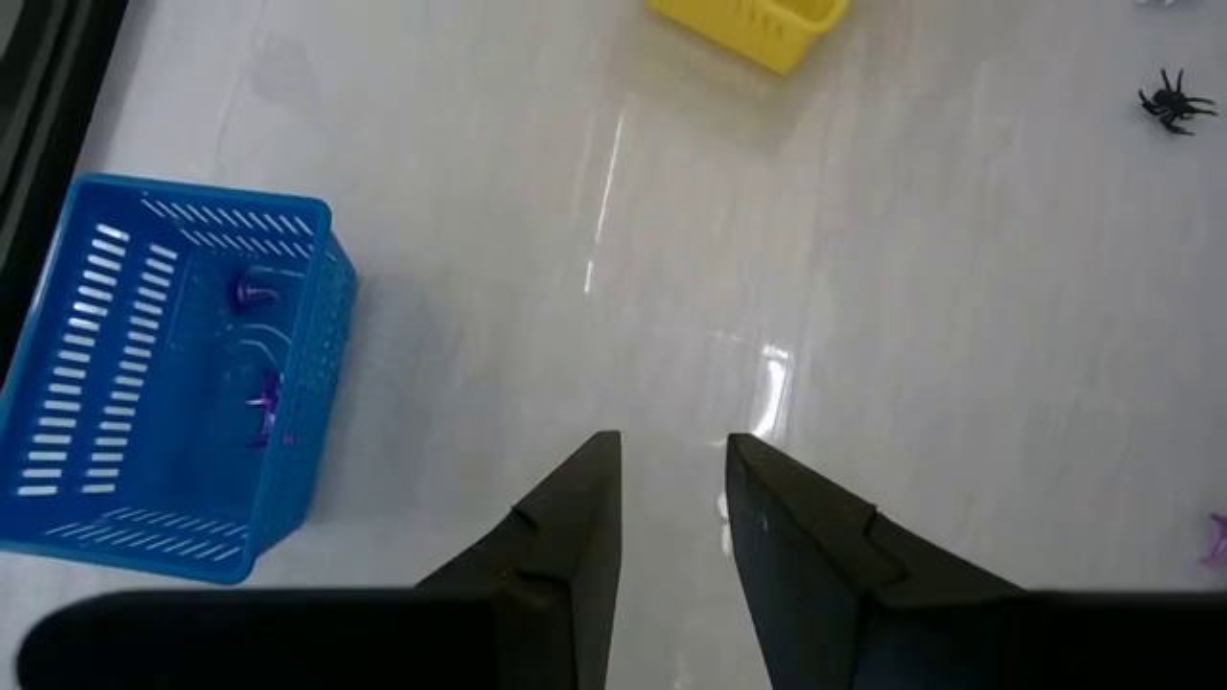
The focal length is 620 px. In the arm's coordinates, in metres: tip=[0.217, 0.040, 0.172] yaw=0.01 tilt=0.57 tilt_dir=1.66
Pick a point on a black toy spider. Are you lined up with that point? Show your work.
Black toy spider: at (1170, 104)
Going straight down, the gripper lands at: (662, 476)
Error right in the picture ≈ 0.253 m
Error up in the picture ≈ 0.176 m
Picture right, in the arm's axes = (cos(yaw), sin(yaw)) = (cos(0.01), sin(0.01)) = (1.000, 0.010)
Picture up, in the arm's axes = (-sin(yaw), cos(yaw)) = (-0.010, 1.000)
Move = error right · picture right + error up · picture up = 0.253 · (1.000, 0.010) + 0.176 · (-0.010, 1.000) = (0.251, 0.179) m
Goal = tip + move = (0.217, 0.040) + (0.251, 0.179) = (0.468, 0.219) m
Length of the move = √(0.251² + 0.179²) = 0.308 m
Lined up (within 0.02 m)? 0.308 ≥ 0.02, so no
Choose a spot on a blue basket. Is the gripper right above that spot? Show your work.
Blue basket: at (173, 384)
Going straight down, the gripper lands at: (662, 476)
Error right in the picture ≈ -0.233 m
Error up in the picture ≈ 0.044 m
Picture right, in the arm's axes = (cos(yaw), sin(yaw)) = (cos(0.01), sin(0.01)) = (1.000, 0.010)
Picture up, in the arm's axes = (-sin(yaw), cos(yaw)) = (-0.010, 1.000)
Move = error right · picture right + error up · picture up = -0.233 · (1.000, 0.010) + 0.044 · (-0.010, 1.000) = (-0.233, 0.042) m
Goal = tip + move = (0.217, 0.040) + (-0.233, 0.042) = (-0.016, 0.082) m
Length of the move = √((-0.233)² + 0.042²) = 0.237 m
Lined up (within 0.02 m)? 0.237 ≥ 0.02, so no
